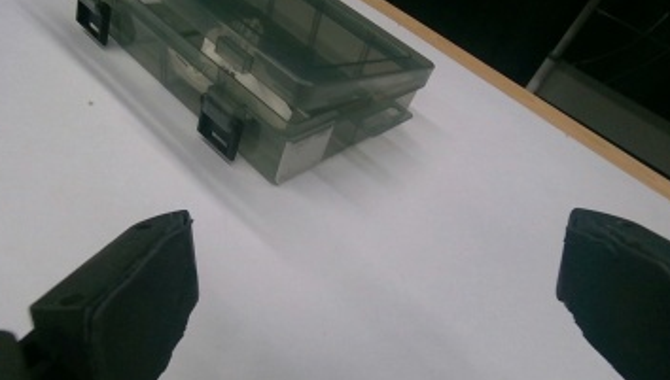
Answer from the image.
(1) Can you tell if the surface at [203, 348] is more than 6cm away from the camera?
1. Yes
2. No
Solution: 1
(2) Can you tell if the surface at [597, 17] is more than 200cm away from the camera?
1. No
2. Yes
Solution: 1
(3) Can you tell if the surface at [400, 207] is more than 15cm away from the camera?
1. Yes
2. No
Solution: 1
(4) Can you tell if the surface at [114, 377] is more than 3cm away from the camera?
1. Yes
2. No
Solution: 1
(5) Can you tell if the surface at [214, 246] is more than 40cm away from the camera?
1. No
2. Yes
Solution: 1
(6) Can you tell if the surface at [334, 186] is more than 31cm away from the camera?
1. Yes
2. No
Solution: 2
(7) Tell me how far into the scene the surface at [299, 89] sits, measured from the camera.
1. 36.2cm
2. 17.4cm
3. 75.2cm
Solution: 2
